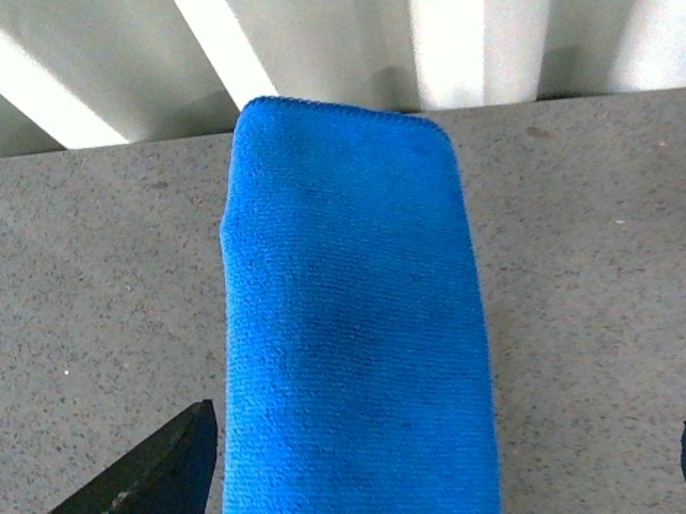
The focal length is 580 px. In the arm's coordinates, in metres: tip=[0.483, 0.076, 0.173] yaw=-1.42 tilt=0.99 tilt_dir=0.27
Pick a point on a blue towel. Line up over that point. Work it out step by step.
Blue towel: at (364, 503)
Where the gripper would land: (466, 513)
Error right in the image ≈ -0.034 m
Error up in the image ≈ 0.001 m
Image right, in the arm's axes = (cos(yaw), sin(yaw)) = (cos(-1.42), sin(-1.42)) = (0.150, -0.989)
Image up, in the arm's axes = (-sin(yaw), cos(yaw)) = (0.989, 0.150)
Move = error right * image right + error up * image up = -0.034 * (0.150, -0.989) + 0.001 * (0.989, 0.150) = (-0.004, 0.034) m
New position = tip + move = (0.483, 0.076) + (-0.004, 0.034) = (0.479, 0.110) m
Distance to move = sqrt((-0.004)^2 + 0.034^2) = 0.034 m
Lined up already (within 0.02 m)? 0.034 >= 0.02, so no
